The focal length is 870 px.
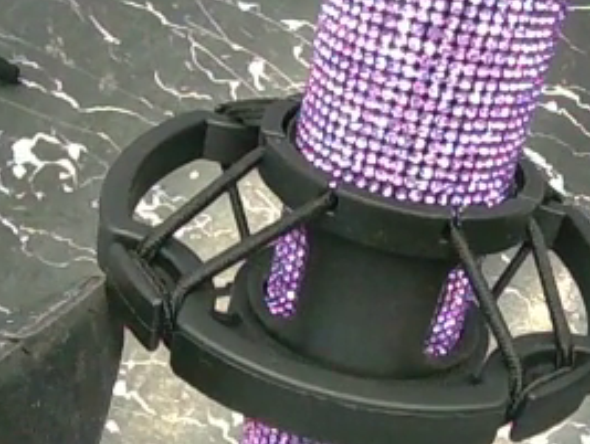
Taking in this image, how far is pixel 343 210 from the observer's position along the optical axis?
13.4cm

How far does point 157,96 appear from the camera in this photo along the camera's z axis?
1.839 feet

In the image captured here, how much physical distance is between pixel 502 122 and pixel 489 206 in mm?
14

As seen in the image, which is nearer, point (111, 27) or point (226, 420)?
point (226, 420)

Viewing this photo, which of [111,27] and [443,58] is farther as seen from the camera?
[111,27]

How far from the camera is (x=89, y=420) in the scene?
0.14 m

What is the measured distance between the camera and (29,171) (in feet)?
1.78

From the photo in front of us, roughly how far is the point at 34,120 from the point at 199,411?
0.21 metres

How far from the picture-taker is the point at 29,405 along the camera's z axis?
117mm

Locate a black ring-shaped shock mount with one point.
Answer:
[359, 343]

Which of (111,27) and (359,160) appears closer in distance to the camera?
(359,160)

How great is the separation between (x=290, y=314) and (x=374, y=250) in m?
0.02

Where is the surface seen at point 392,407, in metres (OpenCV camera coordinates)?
(0.014, 0.027, 0.127)

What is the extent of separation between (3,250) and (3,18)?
0.505ft

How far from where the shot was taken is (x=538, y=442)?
1.671ft

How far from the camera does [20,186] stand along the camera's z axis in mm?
539

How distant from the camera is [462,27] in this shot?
0.12 meters

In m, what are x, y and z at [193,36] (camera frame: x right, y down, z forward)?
(-0.066, -0.122, 0.574)
